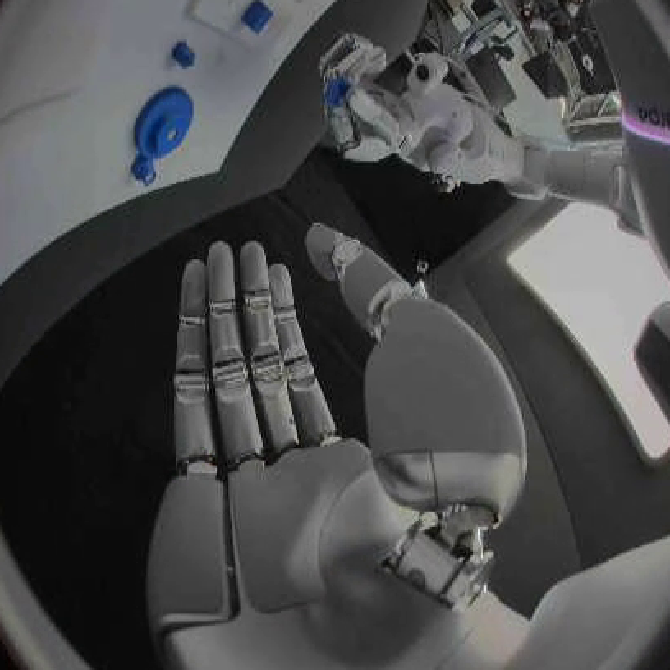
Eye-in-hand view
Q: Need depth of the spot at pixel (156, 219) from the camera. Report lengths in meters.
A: 0.239
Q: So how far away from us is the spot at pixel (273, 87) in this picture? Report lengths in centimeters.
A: 22.8
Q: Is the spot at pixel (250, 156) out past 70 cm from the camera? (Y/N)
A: N
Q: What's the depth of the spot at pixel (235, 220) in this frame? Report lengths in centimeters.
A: 90.3
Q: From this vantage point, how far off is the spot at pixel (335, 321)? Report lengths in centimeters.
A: 138.2
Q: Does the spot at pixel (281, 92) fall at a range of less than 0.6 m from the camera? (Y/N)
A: Y
